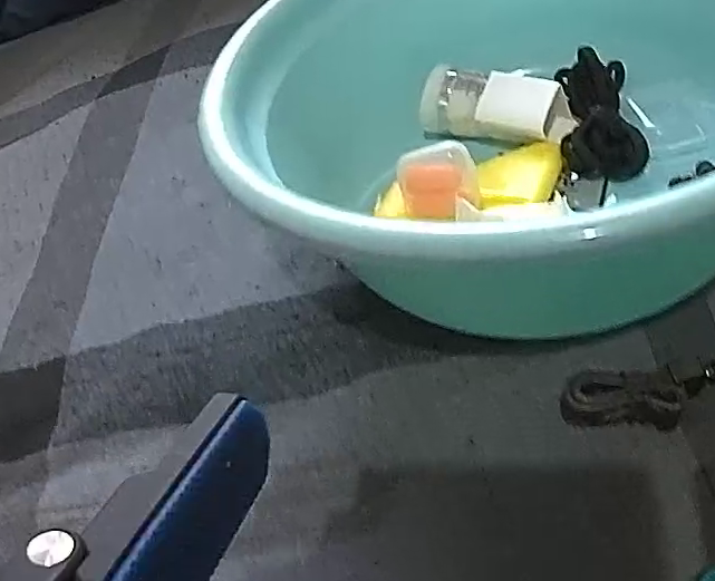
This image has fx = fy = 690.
Work out whether the spot at <289, 517> or the yellow packet @ <518, 175> is the more distant one.
The yellow packet @ <518, 175>, it's more distant.

How do the small bottle @ <491, 103> and the spot at <348, 448> compare, which is closer to the camera?
Pretty sure it's the spot at <348, 448>.

How long would a straight line from the small bottle @ <491, 103> to the spot at <39, 112> be?
It comes to 401 mm.

Please estimate how far the yellow packet @ <518, 175> lies from the spot at <348, 448>.
About 144 mm, straight-line.

What's the camera depth reading for the clip @ <641, 389>?
It's about 208 mm away.

camera distance: the spot at <320, 468> less than the spot at <39, 112>? Return a boolean.
true

What's the camera depth reading for the spot at <696, 390>?
About 215 mm.

